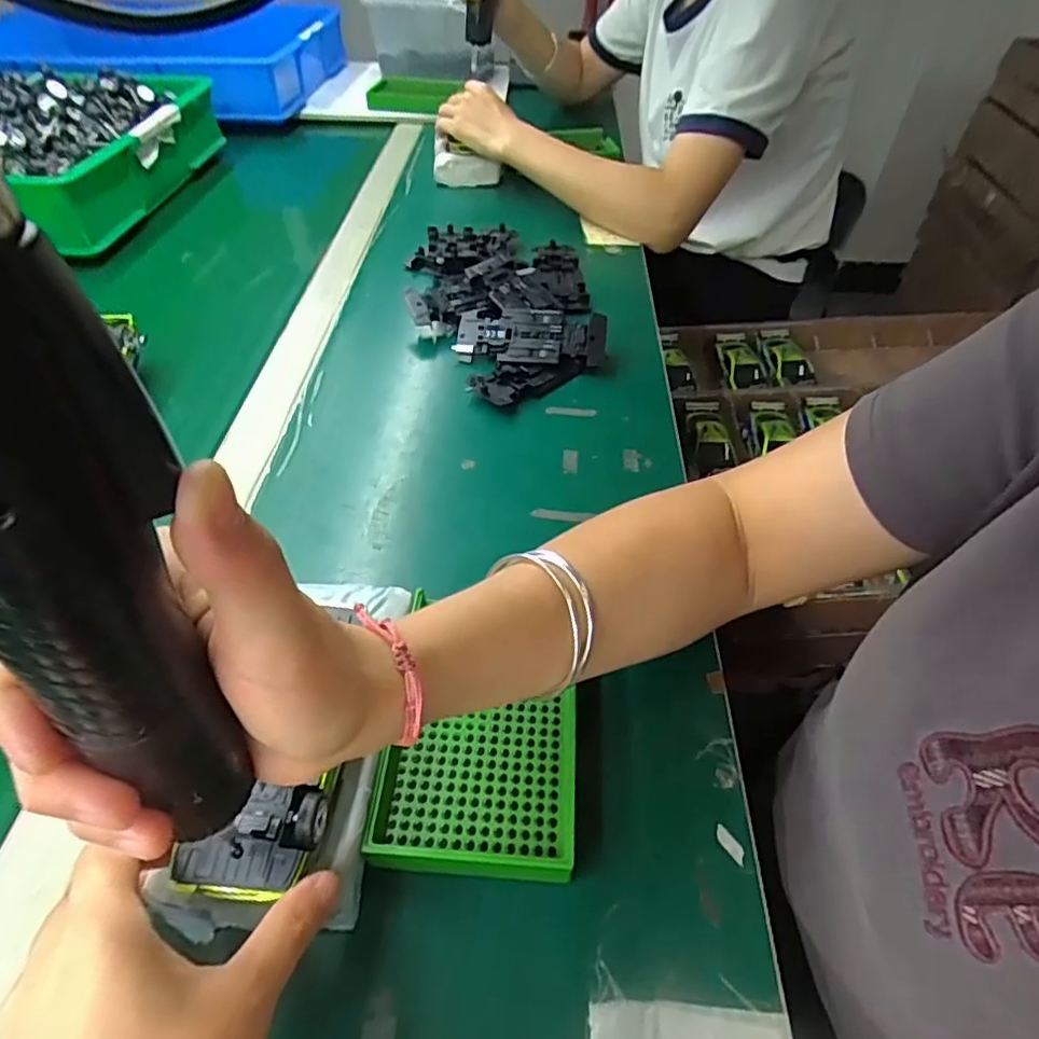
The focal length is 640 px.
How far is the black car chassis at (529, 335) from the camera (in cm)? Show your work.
Edge pixels: (456, 334), (606, 341)
Physical size ≈ 13.0 cm
Apparent size = sqrt((606 - 456)^2 + (341 - 334)^2) = 150 px
Distance from the camera = focal length * physical size / apparent size = 640 * 13.0 / 150 = 55.5 cm
